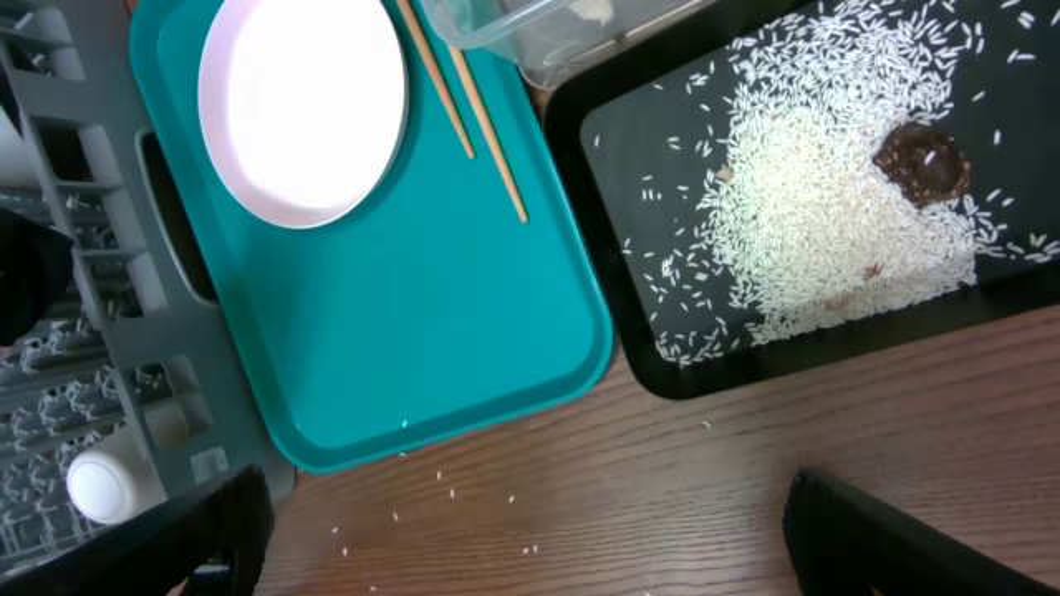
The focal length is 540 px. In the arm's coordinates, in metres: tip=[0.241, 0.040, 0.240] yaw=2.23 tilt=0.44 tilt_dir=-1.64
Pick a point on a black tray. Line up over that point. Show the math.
Black tray: pixel (668, 288)
Spot straight below the gripper: (664, 300)
Gap right in the image ≈ 0.002 m
Gap up in the image ≈ 0.007 m
Image right, in the arm's axes = (cos(yaw), sin(yaw)) = (cos(2.23), sin(2.23)) = (-0.612, 0.790)
Image up, in the arm's axes = (-sin(yaw), cos(yaw)) = (-0.790, -0.612)
Move = gap right * image right + gap up * image up = 0.002 * (-0.612, 0.790) + 0.007 * (-0.790, -0.612) = (-0.007, -0.003) m
New position = tip + move = (0.241, 0.040) + (-0.007, -0.003) = (0.234, 0.037) m
Distance to move = sqrt((-0.007)^2 + (-0.003)^2) = 0.008 m
Already lined up (within 0.02 m)? 0.008 < 0.02, so yes
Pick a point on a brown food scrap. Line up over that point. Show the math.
Brown food scrap: pixel (926, 159)
Spot straight below the gripper: (664, 300)
Gap right in the image ≈ 0.125 m
Gap up in the image ≈ 0.079 m
Image right, in the arm's axes = (cos(yaw), sin(yaw)) = (cos(2.23), sin(2.23)) = (-0.612, 0.790)
Image up, in the arm's axes = (-sin(yaw), cos(yaw)) = (-0.790, -0.612)
Move = gap right * image right + gap up * image up = 0.125 * (-0.612, 0.790) + 0.079 * (-0.790, -0.612) = (-0.139, 0.050) m
New position = tip + move = (0.241, 0.040) + (-0.139, 0.050) = (0.102, 0.090) m
Distance to move = sqrt((-0.139)^2 + 0.050^2) = 0.148 m
Already lined up (within 0.02 m)? 0.148 >= 0.02, so no
